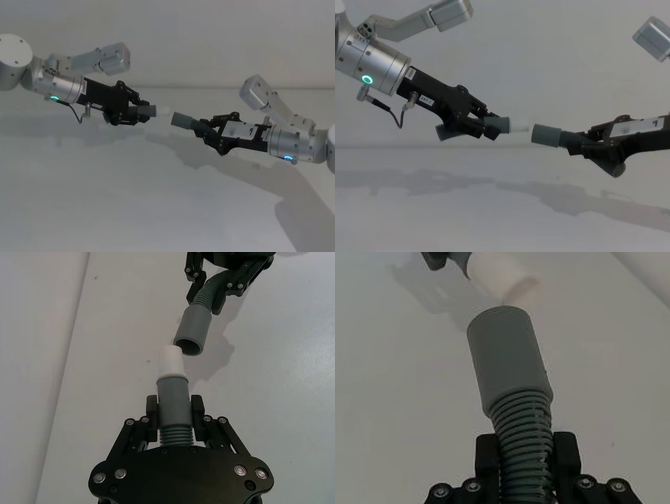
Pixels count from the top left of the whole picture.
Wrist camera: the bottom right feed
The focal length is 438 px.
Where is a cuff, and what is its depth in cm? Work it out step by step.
Pixel: (506, 359)
Edges: (474, 365), (538, 351)
Span in the image = √((538 − 474)² + (365 − 351)²) = 66 px
Real span ≈ 2.6 cm
Distance = focal length × real span ÷ span in the image = 438 × 2.6 ÷ 66 = 17.3 cm
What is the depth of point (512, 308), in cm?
17.6
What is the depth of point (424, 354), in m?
0.302
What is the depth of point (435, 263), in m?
0.200
